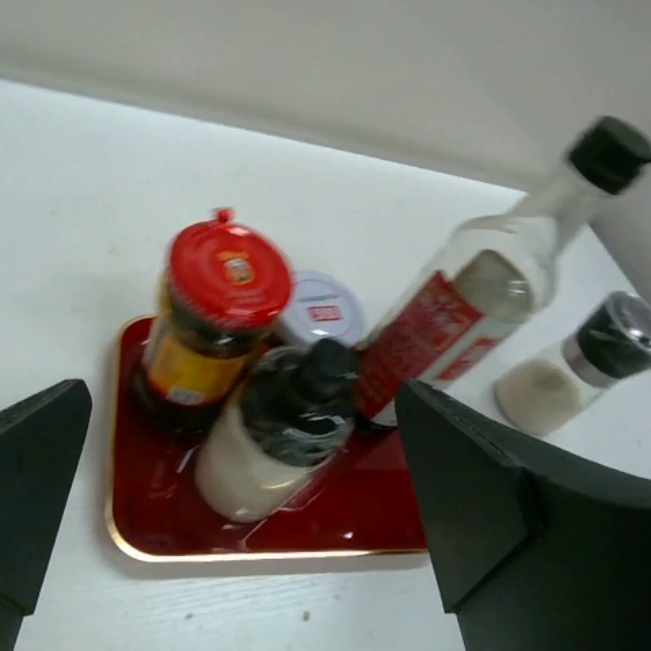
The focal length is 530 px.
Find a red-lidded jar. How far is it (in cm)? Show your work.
Location: (227, 284)
Edges: (160, 295), (251, 354)
Size in the image = √((251 - 160)² + (354 - 295)²) = 108 px
True size ≈ 5.5 cm
Depth = focal length · true size / size in the image = 530 · 5.5 / 108 = 27.0 cm
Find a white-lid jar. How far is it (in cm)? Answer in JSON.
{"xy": [323, 308], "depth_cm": 32.5}
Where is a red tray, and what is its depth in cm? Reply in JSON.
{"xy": [356, 511], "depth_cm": 35.9}
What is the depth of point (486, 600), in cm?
9.2
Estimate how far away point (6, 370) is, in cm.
33.6
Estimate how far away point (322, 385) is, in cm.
23.8
